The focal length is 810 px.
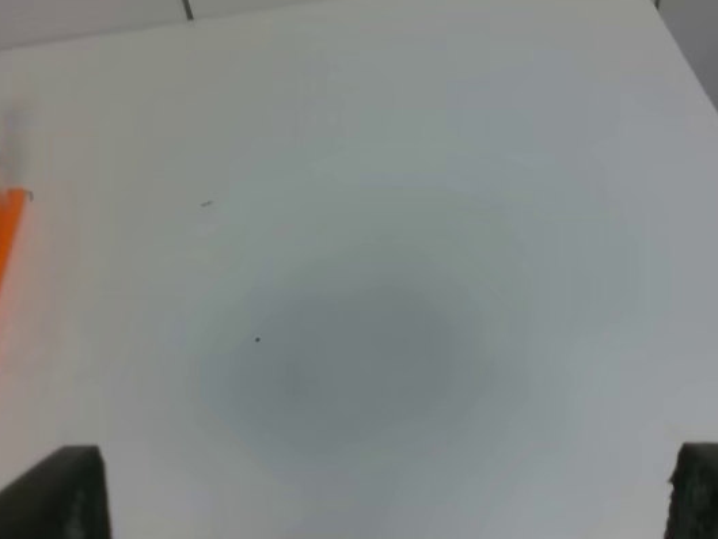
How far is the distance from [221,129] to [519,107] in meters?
0.212

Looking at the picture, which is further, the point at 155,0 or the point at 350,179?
the point at 155,0

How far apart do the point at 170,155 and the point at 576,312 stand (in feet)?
0.999

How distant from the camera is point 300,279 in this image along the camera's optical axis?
1.617 feet

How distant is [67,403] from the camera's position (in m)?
0.453

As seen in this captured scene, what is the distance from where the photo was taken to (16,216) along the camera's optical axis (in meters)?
0.545

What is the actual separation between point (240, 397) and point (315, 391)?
0.134ft

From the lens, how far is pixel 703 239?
0.476 meters

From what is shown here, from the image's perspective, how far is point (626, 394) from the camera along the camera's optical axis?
16.34 inches

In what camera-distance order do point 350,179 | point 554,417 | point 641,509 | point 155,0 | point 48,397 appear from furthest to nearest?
1. point 155,0
2. point 350,179
3. point 48,397
4. point 554,417
5. point 641,509

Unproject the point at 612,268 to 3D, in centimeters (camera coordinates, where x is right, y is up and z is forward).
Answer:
(14.5, 0.1, 47.0)

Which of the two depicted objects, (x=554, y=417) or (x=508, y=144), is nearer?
(x=554, y=417)

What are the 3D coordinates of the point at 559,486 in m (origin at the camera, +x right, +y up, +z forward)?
(0.095, -0.103, 0.387)

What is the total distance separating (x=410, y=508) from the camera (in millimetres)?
388

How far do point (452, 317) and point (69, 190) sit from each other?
288 millimetres

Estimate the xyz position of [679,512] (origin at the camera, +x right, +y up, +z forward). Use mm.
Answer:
(45, -34, 114)

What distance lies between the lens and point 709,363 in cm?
42.1

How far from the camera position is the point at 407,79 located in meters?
0.611

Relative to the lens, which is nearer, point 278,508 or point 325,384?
point 278,508

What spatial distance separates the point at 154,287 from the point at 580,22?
37.7cm

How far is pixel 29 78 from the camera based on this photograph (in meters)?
0.670

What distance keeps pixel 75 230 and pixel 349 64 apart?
23.9 cm

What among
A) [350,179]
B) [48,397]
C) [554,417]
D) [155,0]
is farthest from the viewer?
[155,0]
